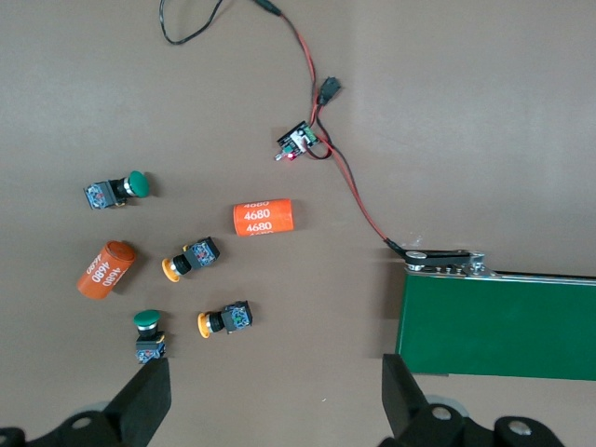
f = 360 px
- Tell me if the orange cylinder seen at (110, 264) is wider than 60 millimeters. Write 1 for yes and 0 for no.
= 0
- Longest side of the orange cylinder seen at (110, 264) — how long? Use mm. Number only.
= 92
- how far the orange cylinder seen at (110, 264) from the green button seen at (137, 181)
Use mm. Number only.
= 127
- I'd like the distance from the camera to the green button seen at (137, 181). Use mm. Number only.
= 505
